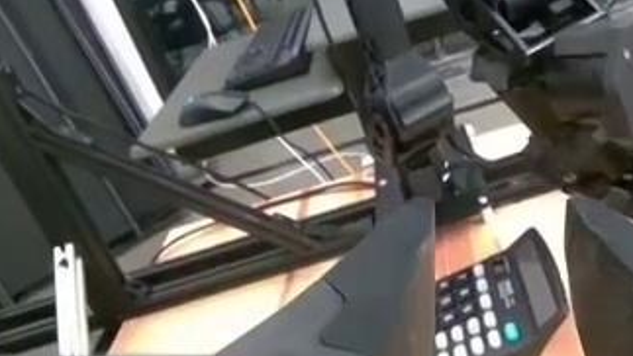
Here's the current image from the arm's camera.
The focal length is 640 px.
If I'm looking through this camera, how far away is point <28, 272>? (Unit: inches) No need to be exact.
117 inches
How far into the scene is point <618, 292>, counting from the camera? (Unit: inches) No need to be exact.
3 inches
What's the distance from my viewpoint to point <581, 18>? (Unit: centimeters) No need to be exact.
37 centimeters
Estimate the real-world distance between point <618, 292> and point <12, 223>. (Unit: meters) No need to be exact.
3.14 meters
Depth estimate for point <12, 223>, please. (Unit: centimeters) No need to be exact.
294 centimeters
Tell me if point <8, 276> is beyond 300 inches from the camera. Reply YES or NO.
NO
